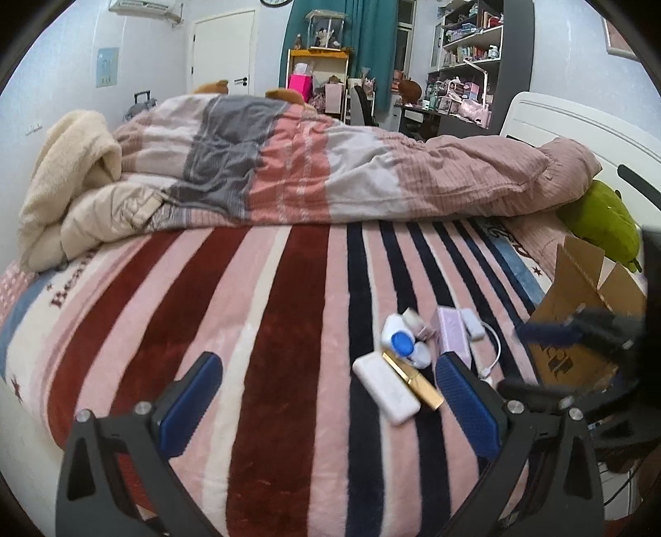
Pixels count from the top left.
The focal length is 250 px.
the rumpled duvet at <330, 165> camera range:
48 cm
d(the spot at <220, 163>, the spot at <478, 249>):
60 cm
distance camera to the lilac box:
28 cm
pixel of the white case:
<386, 394>
